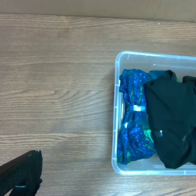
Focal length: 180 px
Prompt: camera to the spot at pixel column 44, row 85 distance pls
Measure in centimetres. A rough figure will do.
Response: The camera is 54 cm from the spot at pixel column 44, row 85.

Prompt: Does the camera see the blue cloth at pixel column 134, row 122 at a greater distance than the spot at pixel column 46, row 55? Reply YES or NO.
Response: NO

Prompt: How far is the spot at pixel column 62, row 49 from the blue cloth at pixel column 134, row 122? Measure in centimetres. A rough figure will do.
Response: It comes to 34 cm.

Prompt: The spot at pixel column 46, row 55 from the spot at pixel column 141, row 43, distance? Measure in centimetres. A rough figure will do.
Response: Approximately 30 cm.

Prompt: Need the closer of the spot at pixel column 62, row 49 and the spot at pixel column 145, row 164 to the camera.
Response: The spot at pixel column 145, row 164 is closer to the camera.

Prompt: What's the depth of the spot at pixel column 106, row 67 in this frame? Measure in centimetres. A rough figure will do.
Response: It's about 56 cm away.

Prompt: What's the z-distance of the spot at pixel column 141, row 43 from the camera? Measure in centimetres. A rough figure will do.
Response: Somewhere near 57 cm.

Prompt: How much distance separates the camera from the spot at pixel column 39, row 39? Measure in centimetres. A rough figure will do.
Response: Its depth is about 58 cm.

